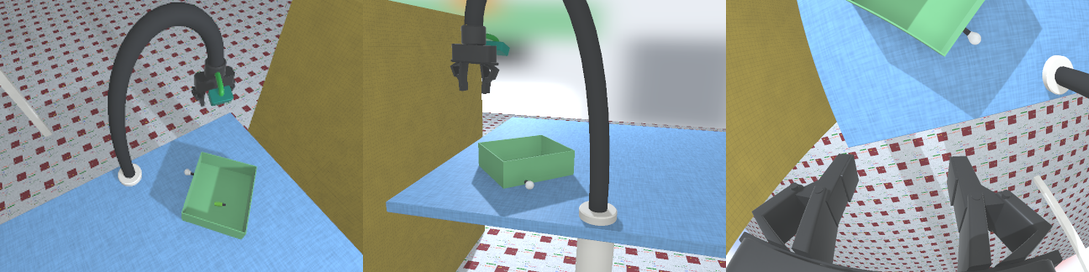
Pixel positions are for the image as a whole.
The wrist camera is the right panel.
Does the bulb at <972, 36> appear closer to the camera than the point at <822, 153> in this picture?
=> Yes.
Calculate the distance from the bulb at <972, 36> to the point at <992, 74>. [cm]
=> Roughly 9.1 cm.
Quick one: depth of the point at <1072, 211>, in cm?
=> The camera is 162.3 cm from the point at <1072, 211>.
